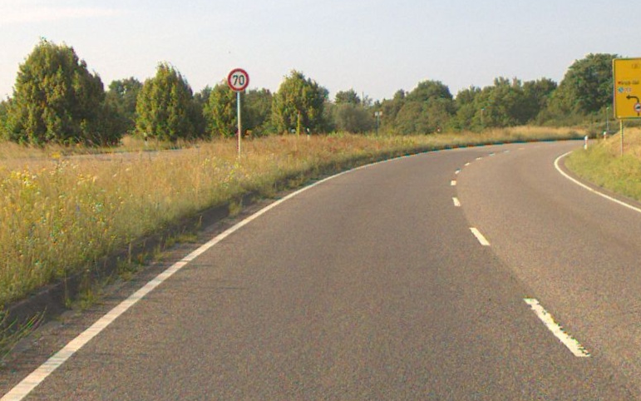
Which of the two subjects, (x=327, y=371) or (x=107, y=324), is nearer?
(x=327, y=371)

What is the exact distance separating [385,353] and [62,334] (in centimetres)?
240

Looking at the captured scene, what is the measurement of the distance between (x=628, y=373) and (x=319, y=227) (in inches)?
489

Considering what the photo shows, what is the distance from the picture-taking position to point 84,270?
13017 millimetres

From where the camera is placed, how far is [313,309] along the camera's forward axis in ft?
38.3

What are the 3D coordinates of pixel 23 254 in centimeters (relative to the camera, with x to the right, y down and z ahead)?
(-260, 45, 1187)

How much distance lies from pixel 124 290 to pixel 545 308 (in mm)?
3929

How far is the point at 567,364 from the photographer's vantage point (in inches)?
353

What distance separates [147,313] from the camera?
11.2 m

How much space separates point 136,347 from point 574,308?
14.1 feet

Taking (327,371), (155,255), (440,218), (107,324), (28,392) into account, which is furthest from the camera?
(440,218)

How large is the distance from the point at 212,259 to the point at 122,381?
738 centimetres

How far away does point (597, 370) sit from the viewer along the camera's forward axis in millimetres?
8893

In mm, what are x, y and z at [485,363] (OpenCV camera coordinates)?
(1107, 1043, 9116)

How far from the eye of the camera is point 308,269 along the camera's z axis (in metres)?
14.8

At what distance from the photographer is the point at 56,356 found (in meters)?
9.02

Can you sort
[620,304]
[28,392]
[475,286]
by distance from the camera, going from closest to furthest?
[28,392] < [620,304] < [475,286]

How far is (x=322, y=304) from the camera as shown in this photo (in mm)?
12065

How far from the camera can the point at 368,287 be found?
13.3 metres

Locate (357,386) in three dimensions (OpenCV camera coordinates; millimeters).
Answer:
(227, 1073, 8256)

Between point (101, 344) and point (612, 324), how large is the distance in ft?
13.6

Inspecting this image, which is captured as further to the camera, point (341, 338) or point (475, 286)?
point (475, 286)

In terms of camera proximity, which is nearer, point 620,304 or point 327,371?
point 327,371
